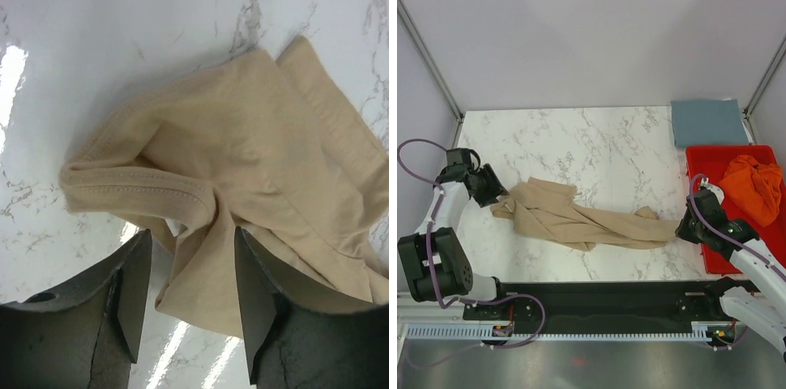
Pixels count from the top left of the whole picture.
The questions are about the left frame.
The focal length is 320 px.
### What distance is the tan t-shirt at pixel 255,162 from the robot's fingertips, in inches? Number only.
3.8

